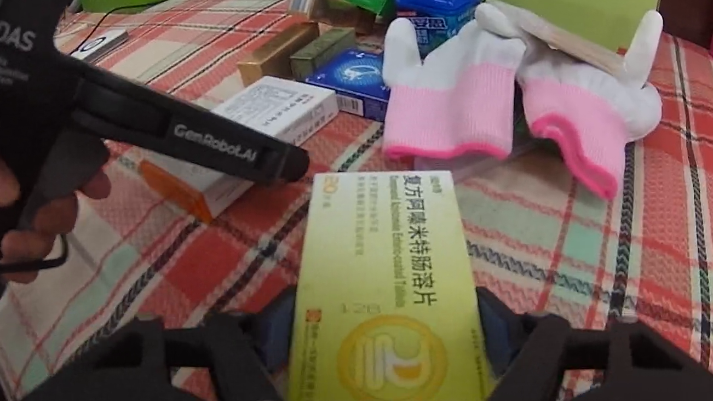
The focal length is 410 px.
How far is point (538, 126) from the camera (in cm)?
18.6
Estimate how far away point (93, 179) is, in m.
0.148
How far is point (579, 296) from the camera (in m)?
0.160
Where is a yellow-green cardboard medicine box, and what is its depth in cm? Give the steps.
Pixel: (384, 273)
Opposite edges: (297, 294), (475, 292)
Apparent size = √((475 − 297)² + (294 − 292)²) = 178 px
True size ≈ 5.9 cm
Depth = focal length × true size ÷ apparent size = 410 × 5.9 ÷ 178 = 13.6 cm
